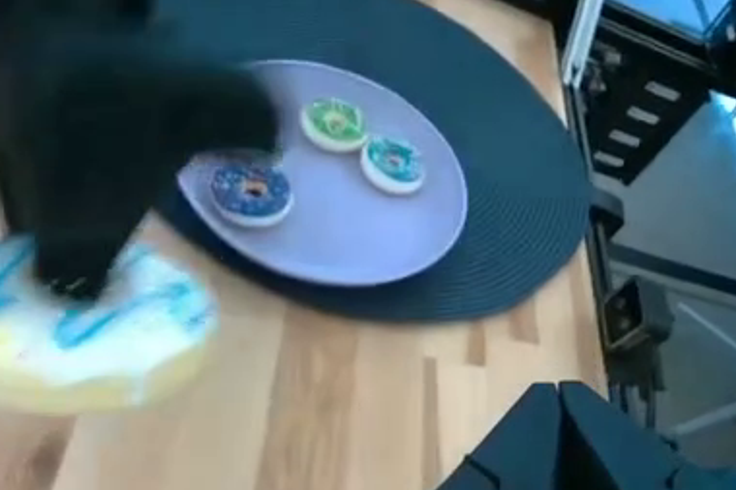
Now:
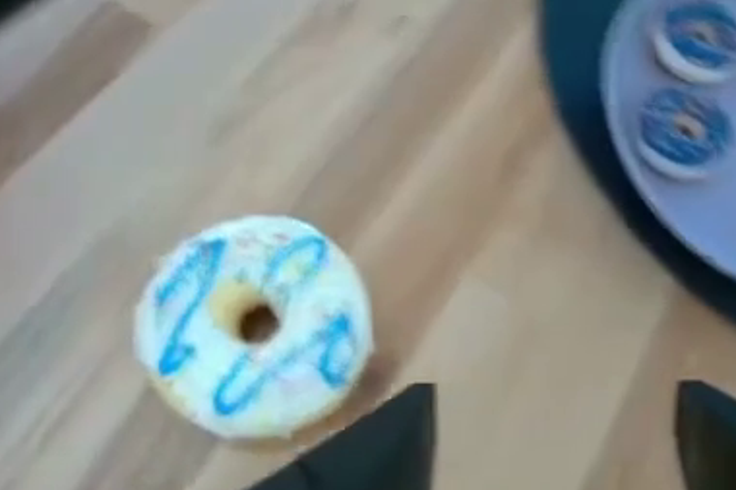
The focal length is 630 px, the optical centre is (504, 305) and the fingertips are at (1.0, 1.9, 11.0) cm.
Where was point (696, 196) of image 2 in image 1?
[279, 237]
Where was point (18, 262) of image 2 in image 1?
out of view
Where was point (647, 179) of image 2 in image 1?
[236, 235]
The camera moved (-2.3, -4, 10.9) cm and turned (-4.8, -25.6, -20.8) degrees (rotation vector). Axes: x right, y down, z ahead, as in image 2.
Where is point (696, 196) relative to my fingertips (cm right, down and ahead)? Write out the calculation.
Same point in image 1: (279, 237)
Lens distortion: small
Corrected for the turn = (279, 237) rotated by (4.8, 25.6, 20.8) degrees = (610, 164)
Parallax in x = 610 - 696 = -86 px
Pixels from centre = 610 - 504 = 106 px
Depth = (focal length * move right - pixels from centre * move ahead) / parallax = (630 * (-2.3) - 106 * 10.9) / (-86) = (-1449 - 1155.4) / (-86) = -2604.4 / (-86) = 30.3 cm
Right of the camera = (x - centre x) * depth / focal length = (696 - 504) * 30.3 / 630 = 9.2 cm
Down from the camera = (y - centre y) * depth / focal length = (196 - 305) * 30.3 / 630 = -5.2 cm
Offset = (right, down, depth) - fingertips = (9.2, -5.2, 30.3) - (1.0, 1.9, 11.0) = (8.2, -7.1, 19.3) cm
Between the fingers? no
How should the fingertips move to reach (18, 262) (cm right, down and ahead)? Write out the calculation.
Same point in image 1: out of view, so can't triangulate
Depth by eye: about 23.8 cm
Right of the camera: about -18.6 cm
Down from the camera: about -1.6 cm
Offset = (right, down, depth) - fingertips = (-18.6, -1.6, 23.8) - (1.0, 1.9, 11.0) = (-19.6, -3.5, 12.8) cm
Between the fingers? no
